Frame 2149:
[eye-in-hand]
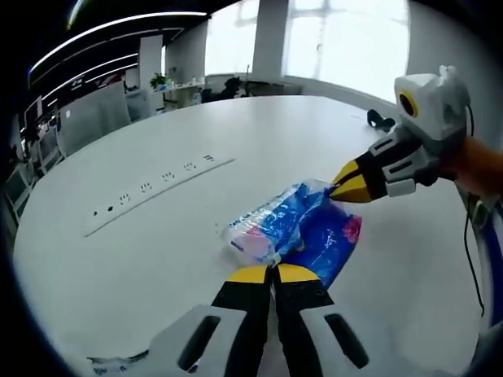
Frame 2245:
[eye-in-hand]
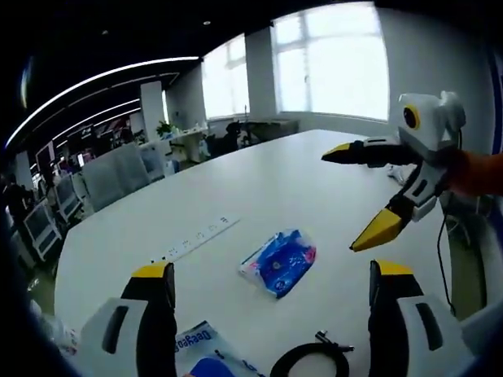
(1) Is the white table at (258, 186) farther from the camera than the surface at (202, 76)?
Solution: Nope
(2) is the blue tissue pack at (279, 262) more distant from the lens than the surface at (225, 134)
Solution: Nope
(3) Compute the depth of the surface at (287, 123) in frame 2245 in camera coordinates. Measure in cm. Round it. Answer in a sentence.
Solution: That's 221 centimeters.
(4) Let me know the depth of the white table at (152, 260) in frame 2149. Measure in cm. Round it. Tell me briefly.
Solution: 15 centimeters, roughly.
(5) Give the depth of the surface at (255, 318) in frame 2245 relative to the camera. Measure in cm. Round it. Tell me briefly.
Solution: Estimated at 22 centimeters.
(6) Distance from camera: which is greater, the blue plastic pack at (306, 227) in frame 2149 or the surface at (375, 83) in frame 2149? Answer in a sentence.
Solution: The surface at (375, 83) in frame 2149, it's more distant.
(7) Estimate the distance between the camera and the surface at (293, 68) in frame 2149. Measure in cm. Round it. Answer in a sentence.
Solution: Its depth is about 203 centimeters.
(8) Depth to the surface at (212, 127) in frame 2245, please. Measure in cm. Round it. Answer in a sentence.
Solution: It's roughly 273 centimeters from the lens.
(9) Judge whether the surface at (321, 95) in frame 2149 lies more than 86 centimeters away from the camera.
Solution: Yep
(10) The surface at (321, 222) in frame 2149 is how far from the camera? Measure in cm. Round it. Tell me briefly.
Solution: Maybe 17 centimeters.
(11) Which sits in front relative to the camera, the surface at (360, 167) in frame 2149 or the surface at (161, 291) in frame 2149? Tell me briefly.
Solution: the surface at (161, 291) in frame 2149
